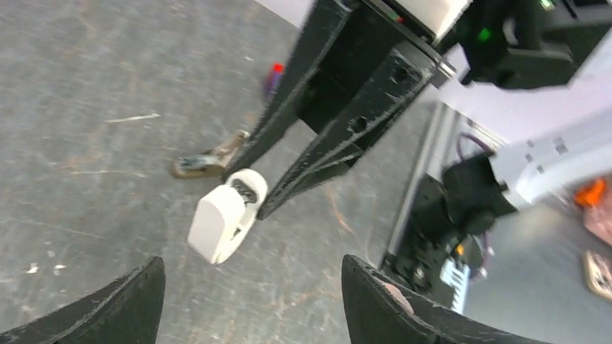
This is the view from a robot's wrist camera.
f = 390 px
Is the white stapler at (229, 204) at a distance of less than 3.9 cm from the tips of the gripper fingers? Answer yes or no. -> no
